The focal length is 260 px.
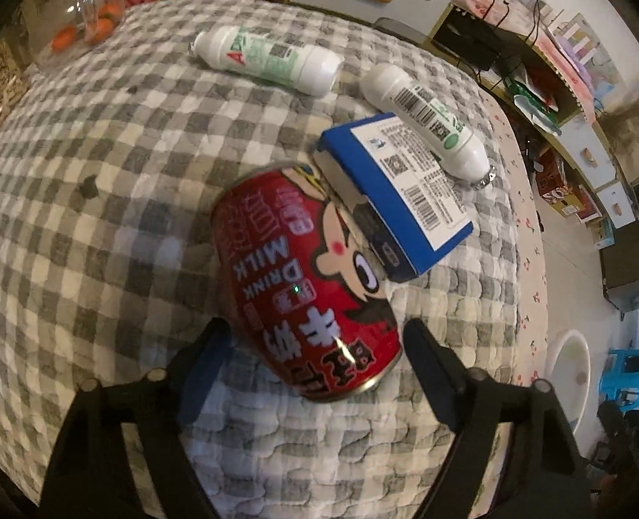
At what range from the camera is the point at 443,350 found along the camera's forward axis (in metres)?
0.083

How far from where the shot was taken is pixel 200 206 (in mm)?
124

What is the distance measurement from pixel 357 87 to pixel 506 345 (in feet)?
0.760

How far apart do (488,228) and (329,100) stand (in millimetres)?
153

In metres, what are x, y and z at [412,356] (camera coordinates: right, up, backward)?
(0.039, -0.041, -0.099)

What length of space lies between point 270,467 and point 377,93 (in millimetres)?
234

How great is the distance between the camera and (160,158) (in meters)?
0.124

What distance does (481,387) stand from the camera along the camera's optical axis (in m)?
0.062

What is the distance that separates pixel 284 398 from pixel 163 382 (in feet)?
0.210

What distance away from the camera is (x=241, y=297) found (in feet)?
0.274

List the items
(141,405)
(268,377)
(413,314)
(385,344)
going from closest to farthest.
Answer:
1. (141,405)
2. (385,344)
3. (268,377)
4. (413,314)

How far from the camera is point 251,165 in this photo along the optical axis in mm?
136

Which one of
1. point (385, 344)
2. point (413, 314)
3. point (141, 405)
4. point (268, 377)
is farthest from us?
point (413, 314)

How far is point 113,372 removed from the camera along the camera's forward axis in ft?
0.301

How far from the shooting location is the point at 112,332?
3.82 inches

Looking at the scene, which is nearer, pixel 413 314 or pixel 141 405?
pixel 141 405

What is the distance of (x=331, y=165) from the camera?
0.131m

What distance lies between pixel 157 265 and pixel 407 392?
5.86 inches

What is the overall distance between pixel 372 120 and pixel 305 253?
101 millimetres

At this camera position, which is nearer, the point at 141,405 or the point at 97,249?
the point at 141,405

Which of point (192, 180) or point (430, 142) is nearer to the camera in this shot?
point (192, 180)

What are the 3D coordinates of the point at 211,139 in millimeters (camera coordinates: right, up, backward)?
(-65, 72, -135)

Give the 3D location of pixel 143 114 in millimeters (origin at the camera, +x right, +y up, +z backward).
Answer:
(-119, 98, -125)
